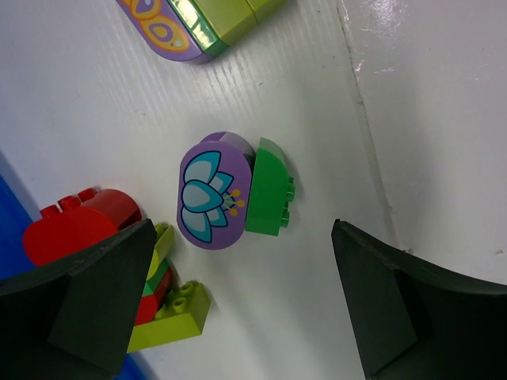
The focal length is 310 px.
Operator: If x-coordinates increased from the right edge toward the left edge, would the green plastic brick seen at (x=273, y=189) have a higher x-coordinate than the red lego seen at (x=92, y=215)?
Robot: no
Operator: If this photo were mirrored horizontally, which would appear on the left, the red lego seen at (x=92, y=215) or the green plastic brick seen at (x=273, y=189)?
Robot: the green plastic brick
